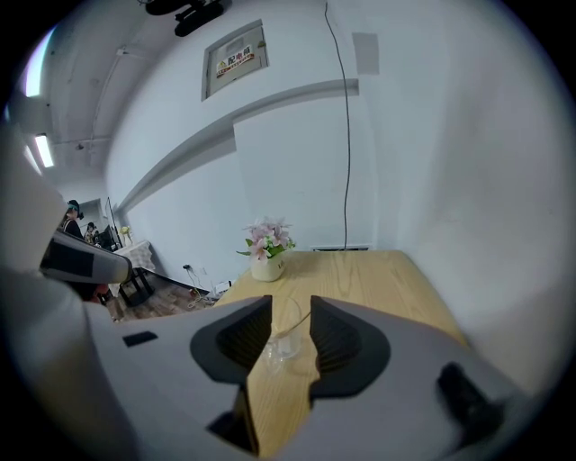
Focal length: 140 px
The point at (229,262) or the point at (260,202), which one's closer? Between the point at (260,202) and the point at (229,262), the one that comes first in depth is the point at (260,202).
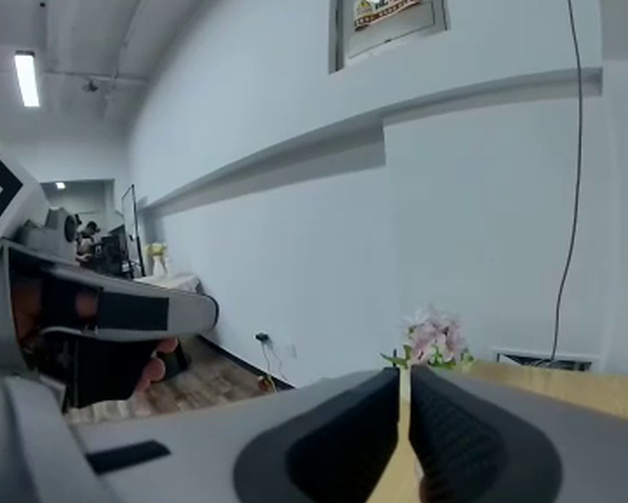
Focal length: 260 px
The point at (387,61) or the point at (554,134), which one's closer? Between the point at (554,134) and the point at (387,61), the one that comes first in depth is the point at (554,134).
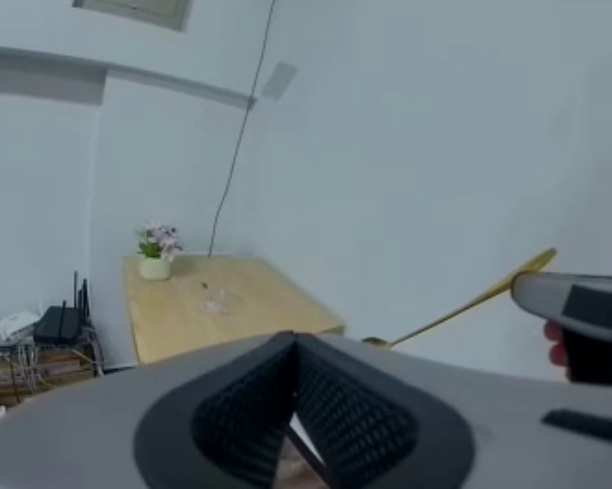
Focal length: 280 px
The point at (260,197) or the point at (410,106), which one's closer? Between the point at (410,106) and the point at (260,197), the one that comes first in depth is the point at (410,106).
